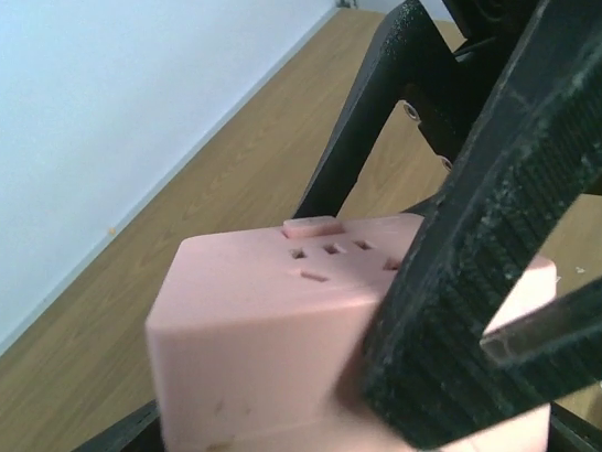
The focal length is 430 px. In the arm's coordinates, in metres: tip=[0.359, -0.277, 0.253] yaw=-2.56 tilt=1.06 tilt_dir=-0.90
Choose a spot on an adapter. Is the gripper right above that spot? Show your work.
Adapter: pixel (260, 316)
Spot straight below the gripper: (346, 422)
Gap right in the picture ≈ -0.002 m
Gap up in the picture ≈ 0.000 m
Picture right, in the arm's axes = (cos(yaw), sin(yaw)) = (cos(-2.56), sin(-2.56)) = (-0.836, -0.549)
Picture up, in the arm's axes = (-sin(yaw), cos(yaw)) = (0.549, -0.836)
Move = gap right × picture right + gap up × picture up = -0.002 × (-0.836, -0.549) + 0.000 × (0.549, -0.836) = (0.002, 0.001) m
Target = tip + move = (0.359, -0.277) + (0.002, 0.001) = (0.361, -0.276) m
Distance to move = √(0.002² + 0.001²) = 0.002 m
Lined up (within 0.02 m)? 0.002 < 0.02, so yes
